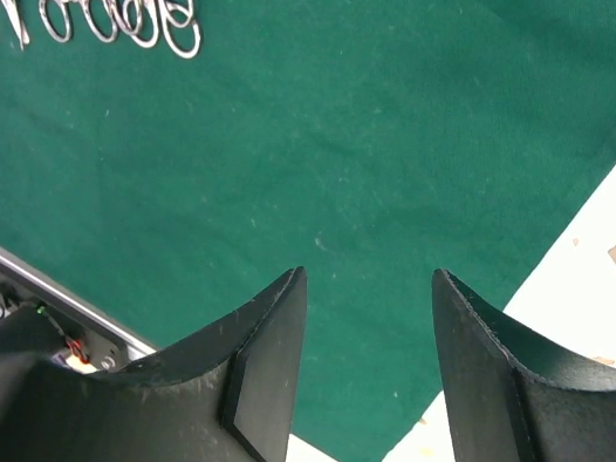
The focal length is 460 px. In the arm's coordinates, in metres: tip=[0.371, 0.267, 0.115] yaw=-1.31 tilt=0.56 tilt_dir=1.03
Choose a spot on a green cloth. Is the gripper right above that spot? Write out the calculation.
Green cloth: at (401, 106)
Spot straight below the gripper: (449, 172)
Offset right in the picture ≈ -0.026 m
Offset up in the picture ≈ 0.031 m
Picture right, in the arm's axes = (cos(yaw), sin(yaw)) = (cos(-1.31), sin(-1.31)) = (0.258, -0.966)
Picture up, in the arm's axes = (-sin(yaw), cos(yaw)) = (0.966, 0.258)
Move = offset right · picture right + offset up · picture up = -0.026 · (0.258, -0.966) + 0.031 · (0.966, 0.258) = (0.023, 0.033) m
New position = tip + move = (0.371, 0.267) + (0.023, 0.033) = (0.394, 0.300) m
Distance to move = √(0.023² + 0.033²) = 0.040 m
Lined up (within 0.02 m)? 0.040 ≥ 0.02, so no
